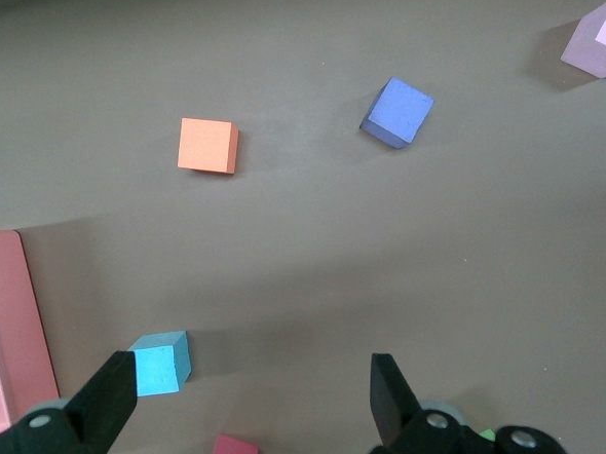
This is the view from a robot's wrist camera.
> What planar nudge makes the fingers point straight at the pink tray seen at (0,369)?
Left: 31.6 centimetres; down: 14.6 centimetres.
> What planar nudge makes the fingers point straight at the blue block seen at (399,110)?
Right: 15.0 centimetres; up: 15.5 centimetres.
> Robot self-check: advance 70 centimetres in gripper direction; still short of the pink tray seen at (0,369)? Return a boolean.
False
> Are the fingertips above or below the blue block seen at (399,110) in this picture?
Below.
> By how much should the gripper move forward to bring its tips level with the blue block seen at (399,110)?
32.0 centimetres.
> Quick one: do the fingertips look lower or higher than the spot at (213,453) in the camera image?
Higher.
